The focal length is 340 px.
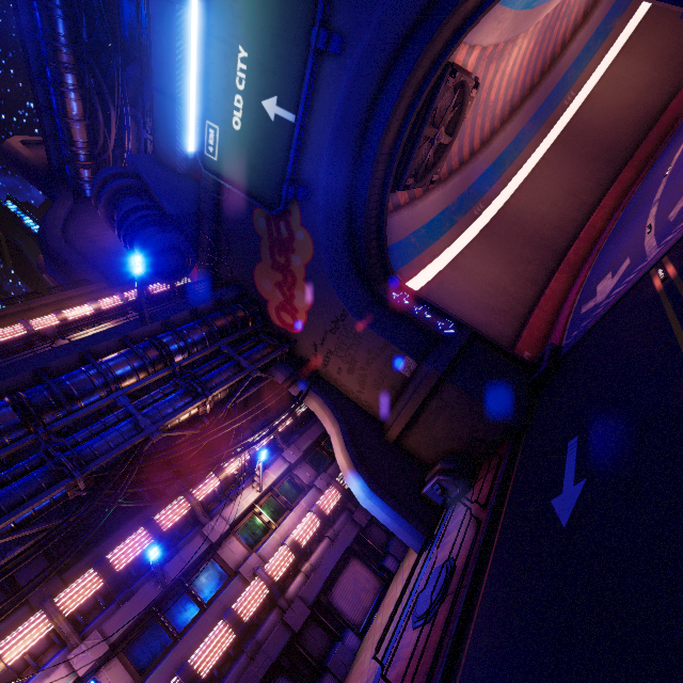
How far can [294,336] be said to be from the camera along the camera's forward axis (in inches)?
746

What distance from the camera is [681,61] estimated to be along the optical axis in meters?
30.6

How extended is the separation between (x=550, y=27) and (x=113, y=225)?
3420cm

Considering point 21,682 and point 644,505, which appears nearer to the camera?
point 644,505

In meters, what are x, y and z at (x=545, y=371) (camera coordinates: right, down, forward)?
(8.78, 1.31, 14.67)

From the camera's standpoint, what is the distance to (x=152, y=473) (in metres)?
12.7

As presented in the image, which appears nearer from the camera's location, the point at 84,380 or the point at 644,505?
the point at 644,505

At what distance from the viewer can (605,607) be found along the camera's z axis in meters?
4.88

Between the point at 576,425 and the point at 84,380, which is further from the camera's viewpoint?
the point at 84,380

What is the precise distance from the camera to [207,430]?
14320 millimetres

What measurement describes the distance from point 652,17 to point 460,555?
48.7 meters

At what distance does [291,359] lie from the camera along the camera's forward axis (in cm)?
1928

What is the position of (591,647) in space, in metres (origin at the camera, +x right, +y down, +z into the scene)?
(3.43, 4.19, 4.68)

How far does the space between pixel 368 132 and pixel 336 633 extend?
2065cm

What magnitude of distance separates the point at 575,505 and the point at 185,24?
24.7 m

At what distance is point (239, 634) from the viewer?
12.3 m

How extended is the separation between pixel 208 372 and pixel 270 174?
382 inches

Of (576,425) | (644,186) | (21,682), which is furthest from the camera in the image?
(644,186)

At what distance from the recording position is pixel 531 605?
6.31 metres

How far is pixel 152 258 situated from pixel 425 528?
56.2 ft

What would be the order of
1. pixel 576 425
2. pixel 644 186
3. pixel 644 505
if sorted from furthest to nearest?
pixel 644 186 > pixel 576 425 > pixel 644 505

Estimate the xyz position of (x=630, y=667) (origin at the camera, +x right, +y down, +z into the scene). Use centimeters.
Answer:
(343, 387, 406)

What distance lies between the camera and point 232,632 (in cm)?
1215
